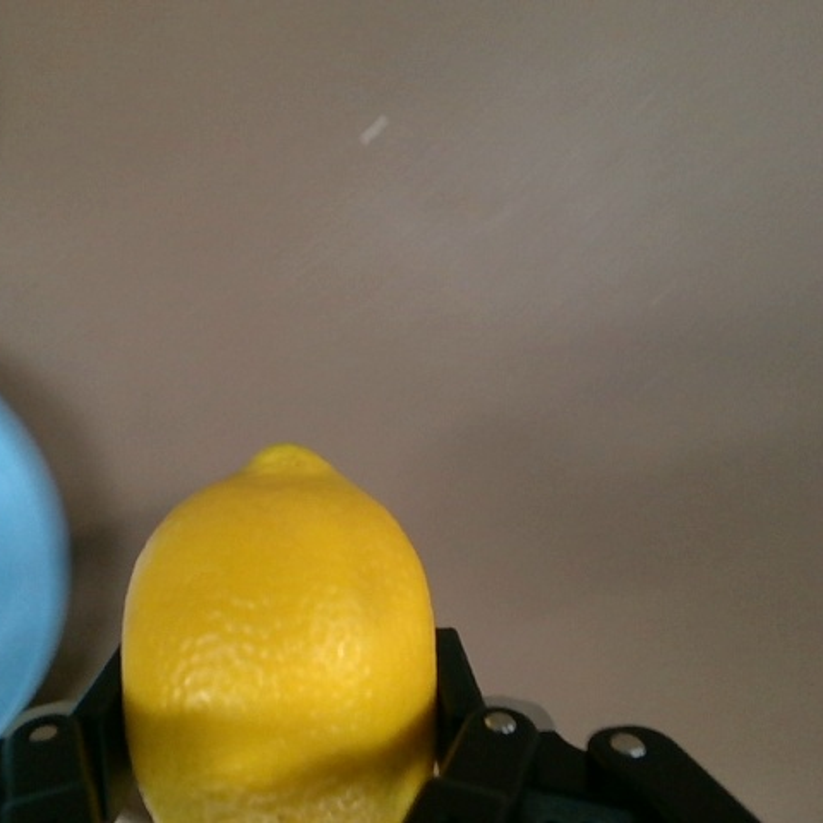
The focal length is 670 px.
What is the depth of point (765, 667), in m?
0.295
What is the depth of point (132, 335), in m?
0.274
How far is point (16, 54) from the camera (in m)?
0.264
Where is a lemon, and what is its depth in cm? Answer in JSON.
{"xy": [280, 686], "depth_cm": 10.9}
